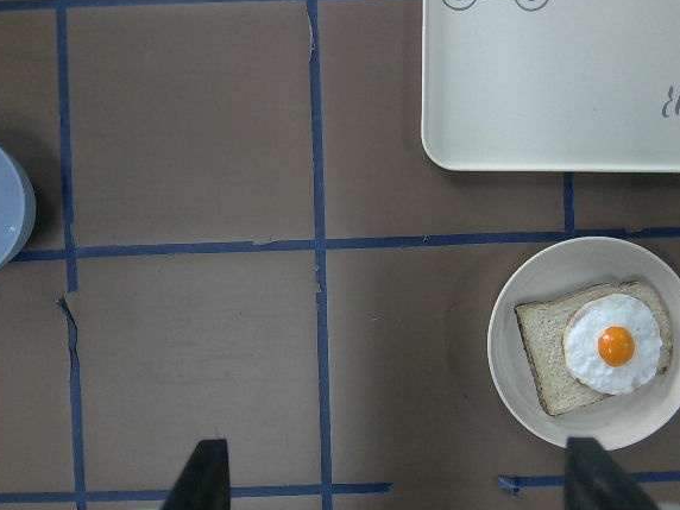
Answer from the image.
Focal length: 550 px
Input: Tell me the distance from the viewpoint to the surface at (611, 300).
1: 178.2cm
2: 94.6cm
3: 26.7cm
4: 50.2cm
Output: 4
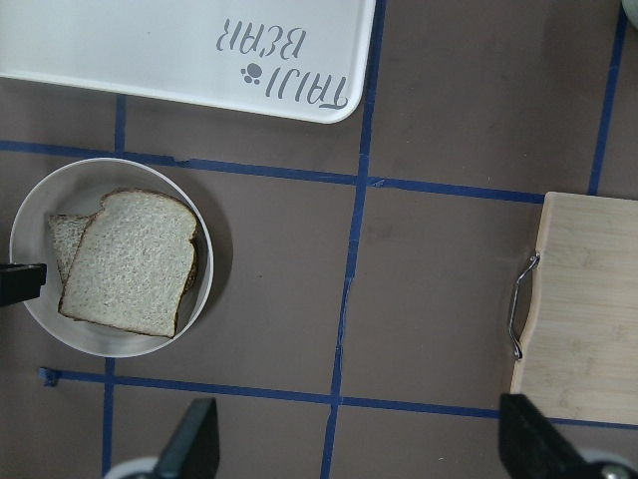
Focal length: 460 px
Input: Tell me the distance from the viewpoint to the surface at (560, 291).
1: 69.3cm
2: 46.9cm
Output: 2
